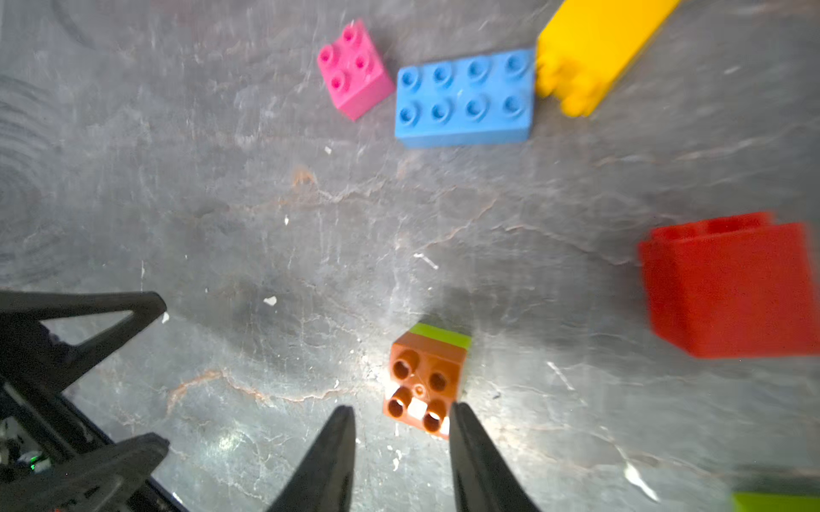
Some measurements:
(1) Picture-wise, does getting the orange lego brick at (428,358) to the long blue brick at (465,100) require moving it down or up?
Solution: Up
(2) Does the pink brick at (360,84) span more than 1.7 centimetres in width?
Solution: Yes
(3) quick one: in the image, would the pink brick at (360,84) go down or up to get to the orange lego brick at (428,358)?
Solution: Down
